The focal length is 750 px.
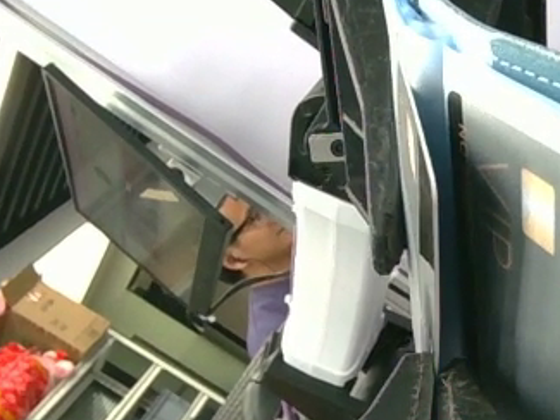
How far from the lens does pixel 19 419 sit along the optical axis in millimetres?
3903

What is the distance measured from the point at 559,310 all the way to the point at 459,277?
36 mm

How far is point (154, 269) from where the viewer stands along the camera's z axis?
35.41 inches

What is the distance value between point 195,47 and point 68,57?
129 millimetres

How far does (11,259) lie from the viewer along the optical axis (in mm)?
4752

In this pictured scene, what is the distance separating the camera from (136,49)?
0.80 metres

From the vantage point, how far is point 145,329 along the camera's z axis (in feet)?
14.78

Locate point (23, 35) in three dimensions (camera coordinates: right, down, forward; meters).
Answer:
(-0.239, -0.167, 0.813)

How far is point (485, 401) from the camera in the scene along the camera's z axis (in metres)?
0.11

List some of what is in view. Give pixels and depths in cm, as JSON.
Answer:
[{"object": "gold chip", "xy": [538, 212], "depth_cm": 9.7}]

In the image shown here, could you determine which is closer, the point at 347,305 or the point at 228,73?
the point at 347,305

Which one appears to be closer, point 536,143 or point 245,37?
point 536,143

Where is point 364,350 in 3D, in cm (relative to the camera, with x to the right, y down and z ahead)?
(5.7, 9.4, 49.5)

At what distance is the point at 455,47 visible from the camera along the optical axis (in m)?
0.12

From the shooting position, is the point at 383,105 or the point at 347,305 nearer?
the point at 383,105

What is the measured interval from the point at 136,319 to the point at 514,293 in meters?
4.53

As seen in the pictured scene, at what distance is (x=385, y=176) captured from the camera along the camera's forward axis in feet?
0.58

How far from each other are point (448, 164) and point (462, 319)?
0.03 m
